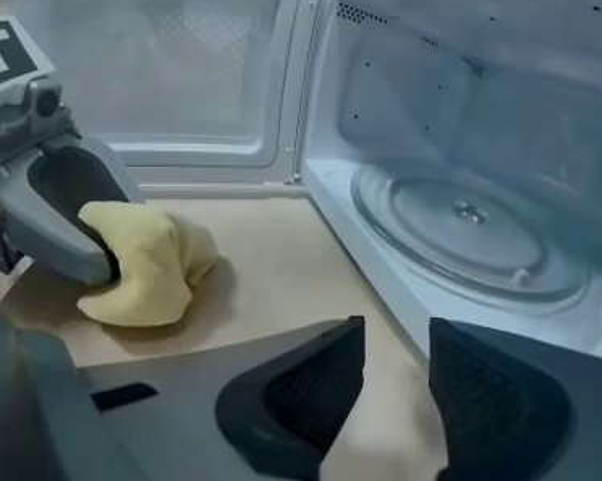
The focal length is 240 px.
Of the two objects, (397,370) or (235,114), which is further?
(235,114)

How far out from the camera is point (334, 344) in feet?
0.304

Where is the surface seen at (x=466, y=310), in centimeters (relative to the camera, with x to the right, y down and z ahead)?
(9.0, 4.4, 11.6)

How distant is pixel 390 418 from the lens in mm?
119

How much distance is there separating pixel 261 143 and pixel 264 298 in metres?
0.164

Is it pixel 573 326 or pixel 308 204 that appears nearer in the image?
pixel 573 326

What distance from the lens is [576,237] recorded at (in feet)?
0.551

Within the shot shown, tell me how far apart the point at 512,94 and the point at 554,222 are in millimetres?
193

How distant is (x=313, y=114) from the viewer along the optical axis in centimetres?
24.2

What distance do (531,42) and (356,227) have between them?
0.265 metres

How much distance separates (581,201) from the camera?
160 mm

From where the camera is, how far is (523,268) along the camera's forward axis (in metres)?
0.139

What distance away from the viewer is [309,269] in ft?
0.710

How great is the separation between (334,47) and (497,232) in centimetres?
24.9

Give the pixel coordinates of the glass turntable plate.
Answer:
(471, 224)

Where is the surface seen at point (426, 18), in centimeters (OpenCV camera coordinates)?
(11.2, -23.0, 16.5)

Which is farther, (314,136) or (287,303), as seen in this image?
(314,136)

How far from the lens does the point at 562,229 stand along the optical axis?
0.594 feet
